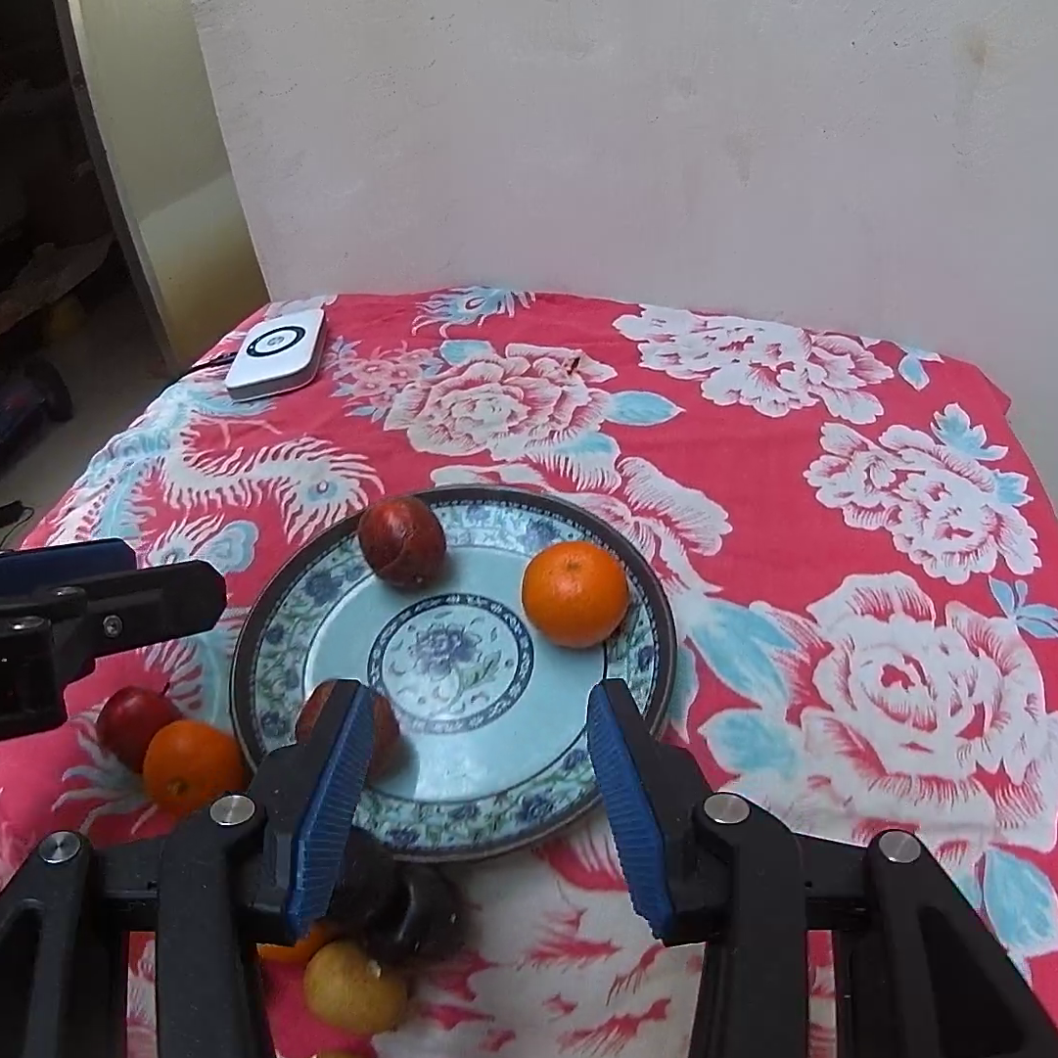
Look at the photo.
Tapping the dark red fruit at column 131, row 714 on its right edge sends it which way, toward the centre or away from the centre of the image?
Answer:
away from the centre
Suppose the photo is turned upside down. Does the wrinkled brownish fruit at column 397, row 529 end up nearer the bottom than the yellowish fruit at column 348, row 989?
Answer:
yes
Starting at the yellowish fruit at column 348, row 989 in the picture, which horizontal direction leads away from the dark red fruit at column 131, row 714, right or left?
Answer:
right
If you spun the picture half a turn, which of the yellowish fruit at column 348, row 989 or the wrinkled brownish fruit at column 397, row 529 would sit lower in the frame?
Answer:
the wrinkled brownish fruit
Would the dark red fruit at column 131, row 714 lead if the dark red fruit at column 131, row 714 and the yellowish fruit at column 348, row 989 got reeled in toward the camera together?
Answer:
no
